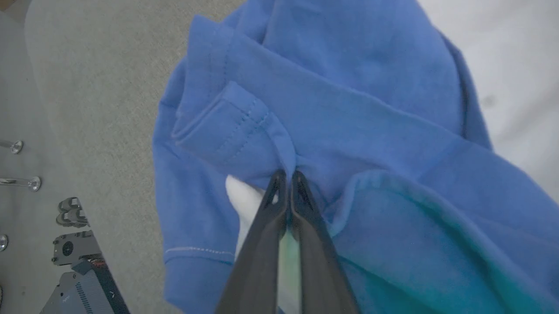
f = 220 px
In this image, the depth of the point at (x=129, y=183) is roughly one hundred fifty-five millimetres.
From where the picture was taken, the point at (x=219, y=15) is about one hundred forty-nine millimetres away.
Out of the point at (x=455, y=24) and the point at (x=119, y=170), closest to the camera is the point at (x=455, y=24).
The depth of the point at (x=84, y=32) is one hundred seventy-eight millimetres.
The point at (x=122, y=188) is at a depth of one hundred fifty-six millimetres.
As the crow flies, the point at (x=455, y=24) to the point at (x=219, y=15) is one hundred forty-five millimetres.
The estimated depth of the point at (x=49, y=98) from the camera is one hundred seventy-seven millimetres.
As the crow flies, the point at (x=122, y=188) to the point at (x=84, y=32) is one hundred forty-three millimetres.
